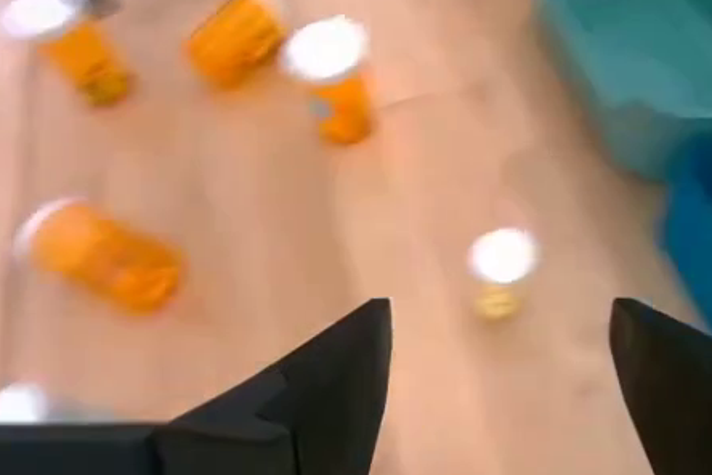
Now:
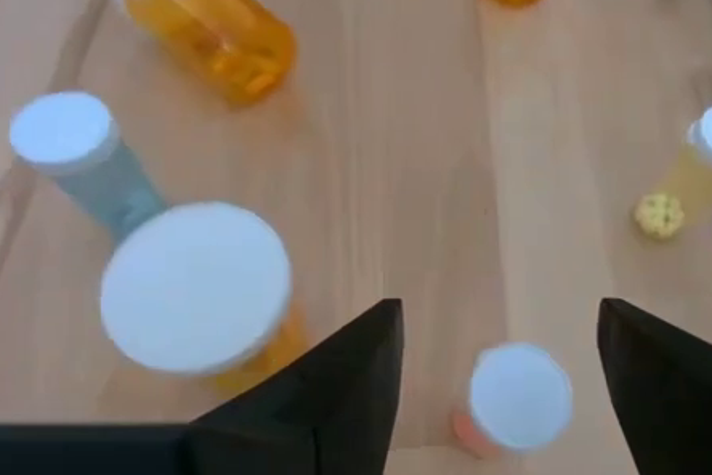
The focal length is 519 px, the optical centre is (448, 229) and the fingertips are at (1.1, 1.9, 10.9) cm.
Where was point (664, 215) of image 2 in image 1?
[500, 302]
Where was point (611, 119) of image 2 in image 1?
[447, 223]
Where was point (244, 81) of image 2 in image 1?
[148, 290]
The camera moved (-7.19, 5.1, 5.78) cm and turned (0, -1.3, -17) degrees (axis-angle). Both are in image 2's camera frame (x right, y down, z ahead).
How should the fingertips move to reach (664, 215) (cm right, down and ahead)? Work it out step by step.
Match in image 1: (500, 302)
Lens distortion: small
With the camera's turn undone = (500, 302) rotated by (0, 1.3, 17) degrees = (488, 316)
Disparity in x = 488 − 664 = -176 px
Pixels from centre = 488 − 448 = 40 px
Depth = (focal length × move right − pixels from centre × move ahead) / disparity = (519 × (-7.19) − 40 × 5.78) / (-176) = (-3731.61 − 231.2) / (-176) = -3962.81 / (-176) = 22.5 cm
Right of the camera = (x − centre x) × depth / focal length = (664 − 448) × 22.5 / 519 = 9.4 cm
Down from the camera = (y − centre y) × depth / focal length = (215 − 229) × 22.5 / 519 = -0.6 cm
From the fingertips = (right, down, depth) − fingertips = (9.4, -0.6, 22.5) − (1.1, 1.9, 10.9) = (8.3, -2.5, 11.6) cm
Between the fingers? no
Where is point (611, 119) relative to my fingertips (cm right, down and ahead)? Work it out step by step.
Match in image 1: (447, 223)
Lens distortion: small
With the camera's turn undone = (447, 223) rotated by (0, 1.3, 17) degrees = (460, 225)
Disparity in x = 460 − 611 = -151 px
Pixels from centre = 460 − 448 = 12 px
Depth = (focal length × move right − pixels from centre × move ahead) / disparity = (519 × (-7.19) − 12 × 5.78) / (-151) = (-3731.61 − 69.36) / (-151) = -3800.97 / (-151) = 25.2 cm
Right of the camera = (x − centre x) × depth / focal length = (611 − 448) × 25.2 / 519 = 7.9 cm
Down from the camera = (y − centre y) × depth / focal length = (119 − 229) × 25.2 / 519 = -5.3 cm
From the fingertips = (right, down, depth) − fingertips = (7.9, -5.3, 25.2) − (1.1, 1.9, 10.9) = (6.8, -7.2, 14.3) cm
Between the fingers? no
